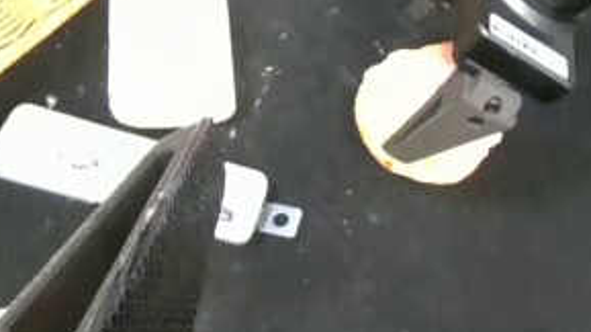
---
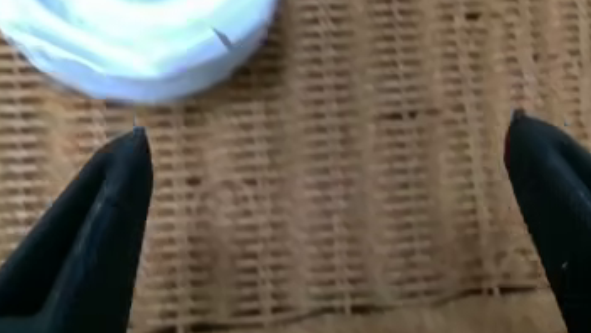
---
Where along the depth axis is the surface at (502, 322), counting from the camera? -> ~19.4 cm
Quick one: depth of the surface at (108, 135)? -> ~19.4 cm
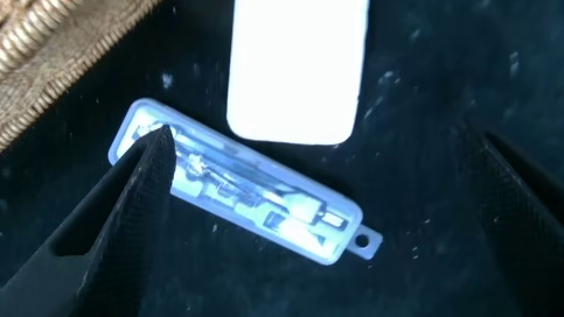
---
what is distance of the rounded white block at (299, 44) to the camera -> ~16.5 cm
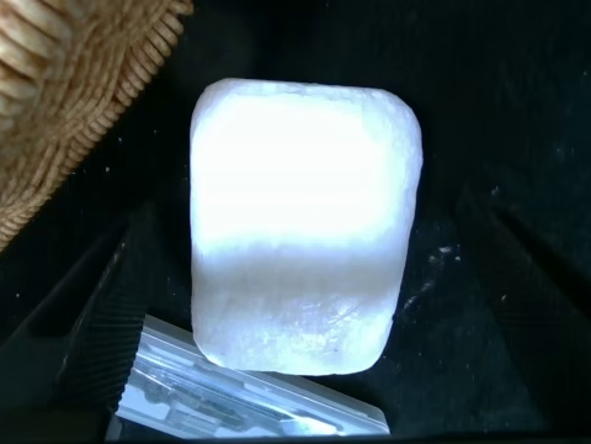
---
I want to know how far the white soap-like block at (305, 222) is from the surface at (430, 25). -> ~6.2 cm
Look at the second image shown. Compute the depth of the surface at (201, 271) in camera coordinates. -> ~19.8 cm
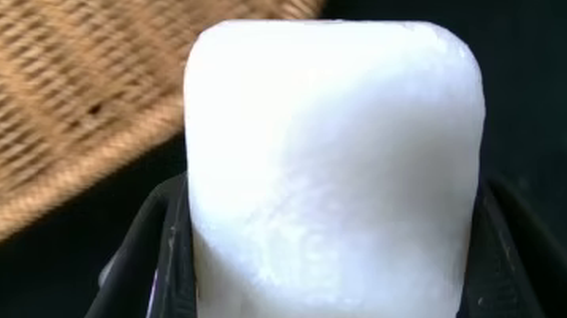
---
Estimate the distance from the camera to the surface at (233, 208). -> ~10.5 cm
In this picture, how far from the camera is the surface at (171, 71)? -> ~21.8 cm
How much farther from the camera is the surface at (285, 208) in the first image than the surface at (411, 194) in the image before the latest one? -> 23.5 cm
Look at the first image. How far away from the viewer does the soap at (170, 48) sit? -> ~36.9 cm
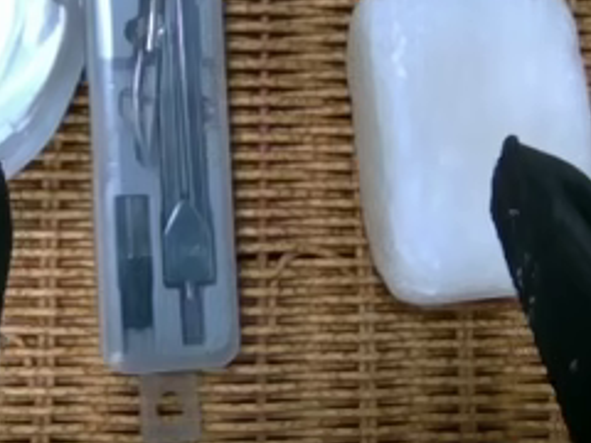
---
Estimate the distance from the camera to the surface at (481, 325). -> ~23.6 cm
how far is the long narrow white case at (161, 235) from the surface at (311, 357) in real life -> ~5.9 cm
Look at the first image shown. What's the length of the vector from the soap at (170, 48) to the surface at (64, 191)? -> ~9.3 cm
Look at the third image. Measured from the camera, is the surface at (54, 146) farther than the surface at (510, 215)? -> Yep
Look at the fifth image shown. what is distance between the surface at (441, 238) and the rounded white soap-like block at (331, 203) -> ~2.5 cm
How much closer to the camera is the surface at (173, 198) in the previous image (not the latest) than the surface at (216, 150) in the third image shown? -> 6.8 cm
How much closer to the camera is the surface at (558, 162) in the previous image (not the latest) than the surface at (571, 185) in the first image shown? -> 10.7 cm
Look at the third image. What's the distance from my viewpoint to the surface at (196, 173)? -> ~18.2 cm
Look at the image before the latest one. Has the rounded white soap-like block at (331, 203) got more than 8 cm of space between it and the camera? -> Yep
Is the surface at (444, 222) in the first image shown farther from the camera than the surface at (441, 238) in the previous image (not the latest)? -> Yep
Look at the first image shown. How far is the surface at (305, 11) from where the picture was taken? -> ~39.5 cm
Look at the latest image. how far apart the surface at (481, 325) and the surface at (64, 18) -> ~14.2 cm
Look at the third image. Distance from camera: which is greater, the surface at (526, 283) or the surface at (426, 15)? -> The surface at (426, 15)
